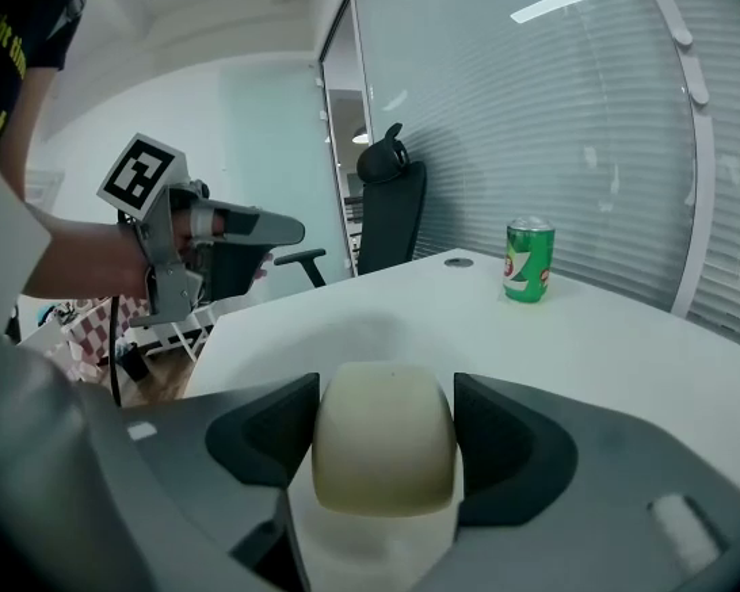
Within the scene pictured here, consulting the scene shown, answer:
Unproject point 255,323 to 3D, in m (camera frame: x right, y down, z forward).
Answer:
(-0.195, 0.048, 0.329)

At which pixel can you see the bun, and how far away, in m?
(382,455), 0.064 m

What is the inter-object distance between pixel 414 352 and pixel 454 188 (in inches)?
21.43

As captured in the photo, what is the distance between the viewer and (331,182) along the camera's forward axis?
1696 mm

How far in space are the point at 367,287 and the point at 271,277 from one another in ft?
5.298

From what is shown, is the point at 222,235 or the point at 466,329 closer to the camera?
the point at 222,235

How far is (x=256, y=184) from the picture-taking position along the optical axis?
148.8cm

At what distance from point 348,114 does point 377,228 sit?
6.128ft

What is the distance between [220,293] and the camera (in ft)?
0.656

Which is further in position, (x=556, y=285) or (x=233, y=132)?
(x=233, y=132)

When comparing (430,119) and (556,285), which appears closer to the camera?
(556,285)

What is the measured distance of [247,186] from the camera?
1.465 m

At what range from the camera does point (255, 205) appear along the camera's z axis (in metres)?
1.545

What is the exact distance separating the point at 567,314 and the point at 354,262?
6.312ft

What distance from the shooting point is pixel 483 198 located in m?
0.459

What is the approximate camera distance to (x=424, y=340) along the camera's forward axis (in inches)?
9.05

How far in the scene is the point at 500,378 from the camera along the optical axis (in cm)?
15.9

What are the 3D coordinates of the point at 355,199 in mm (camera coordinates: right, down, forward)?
(-163, -1012, 2017)
